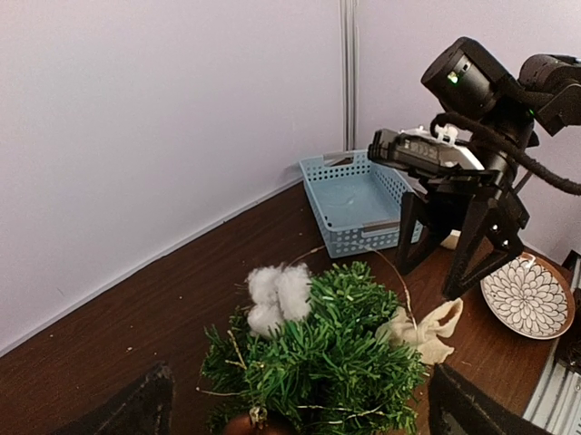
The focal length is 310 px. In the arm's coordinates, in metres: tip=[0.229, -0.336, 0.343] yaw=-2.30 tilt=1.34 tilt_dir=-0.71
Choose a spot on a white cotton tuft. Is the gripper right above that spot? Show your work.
White cotton tuft: pixel (293, 283)
Going straight down, the gripper lands: below the picture
Offset right in the picture ≈ -0.010 m
Offset up in the picture ≈ 0.109 m
Picture right, in the arm's axes = (cos(yaw), sin(yaw)) = (cos(-2.30), sin(-2.30)) = (-0.666, -0.746)
Picture up, in the arm's axes = (-sin(yaw), cos(yaw)) = (0.746, -0.666)
Move = offset right × picture right + offset up × picture up = -0.010 × (-0.666, -0.746) + 0.109 × (0.746, -0.666) = (0.088, -0.065) m
Goal = tip + move = (0.229, -0.336) + (0.088, -0.065) = (0.317, -0.401) m
Distance to move = √(0.088² + (-0.065)²) = 0.109 m
Lined up (within 0.02 m)? 0.109 ≥ 0.02, so no
